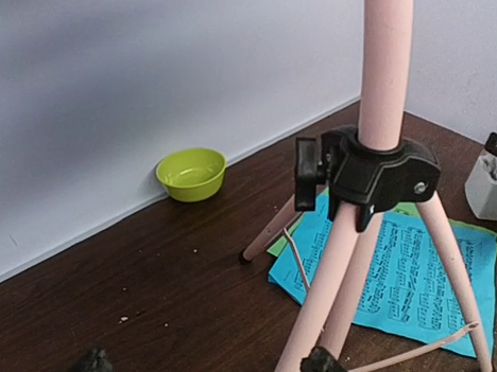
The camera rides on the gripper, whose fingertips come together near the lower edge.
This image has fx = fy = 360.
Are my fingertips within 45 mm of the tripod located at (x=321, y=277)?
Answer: No
